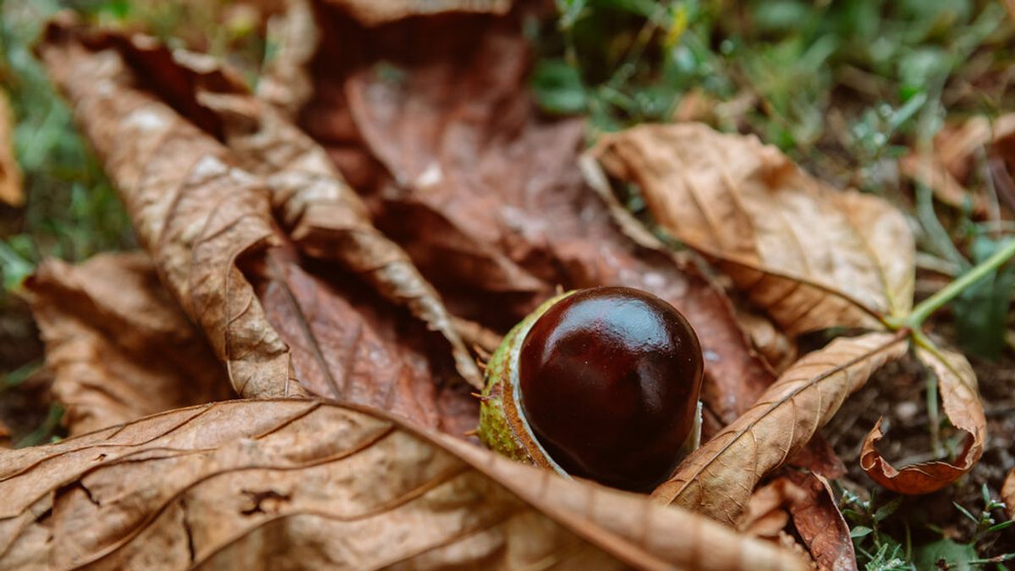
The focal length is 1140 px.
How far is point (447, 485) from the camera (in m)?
0.167
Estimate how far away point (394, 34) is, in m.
0.288
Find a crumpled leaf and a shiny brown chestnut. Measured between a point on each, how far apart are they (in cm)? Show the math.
Crumpled leaf: at (244, 245), depth ≈ 21.7 cm
Shiny brown chestnut: at (597, 387), depth ≈ 18.6 cm
Gap in the image plane ≈ 6.9 cm
Depth gap = 21.7 - 18.6 = 3.1 cm
Distance = √(gap in the image plane² + depth gap²) = √(6.9² + 3.1²) = 7.6 cm
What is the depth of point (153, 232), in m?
0.226
